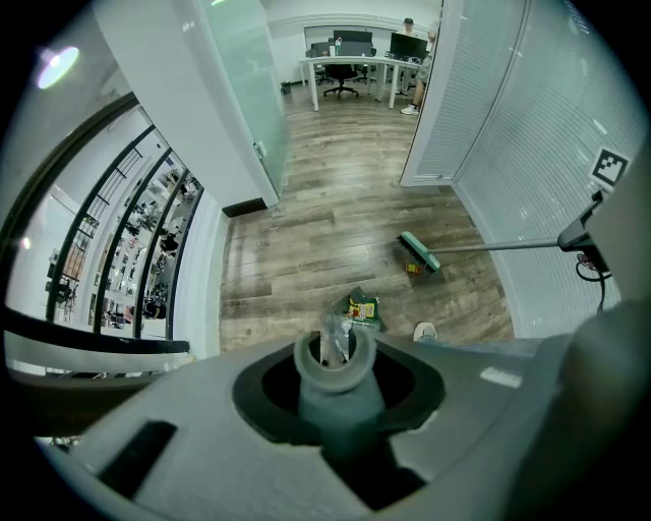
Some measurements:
When the surface at <229, 281> and the green wrapper at <363, 307> are compared by distance to the camera, the closer is the green wrapper at <363, 307>.
The range from the camera to the surface at <244, 298> is 29.3 inches.
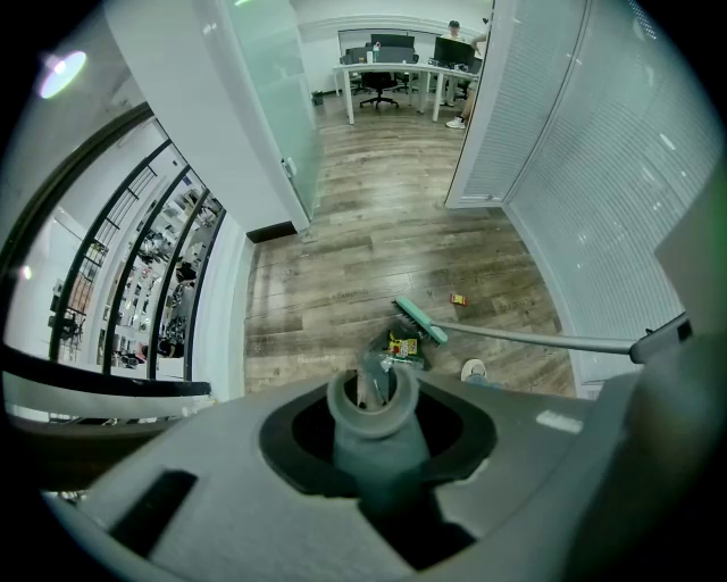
When the surface at <383, 159> and the surface at <219, 309> are compared by distance to the camera, the closer is the surface at <219, 309>.
The range from the camera to the dark dustpan at <394, 347> is 25.8 inches.
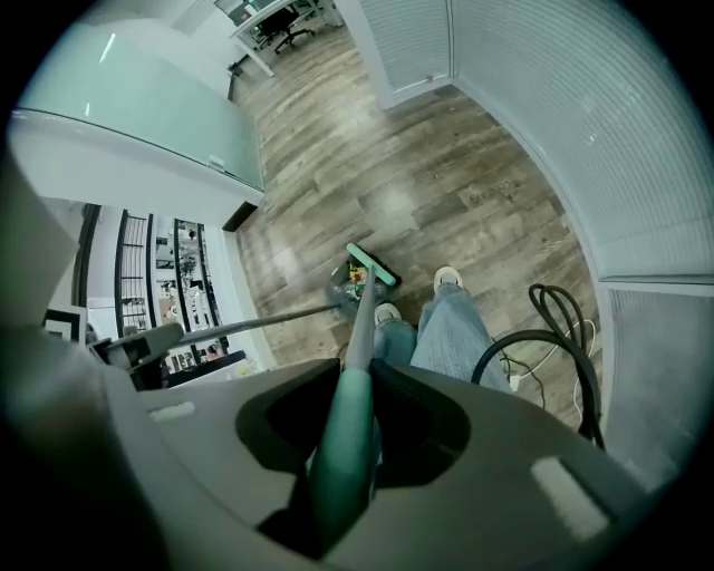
When the surface at <510, 247> and the surface at <213, 222> are compared by distance to the camera, the closer is the surface at <510, 247>.
The range from the camera to the surface at <320, 339> is 31.5 inches.
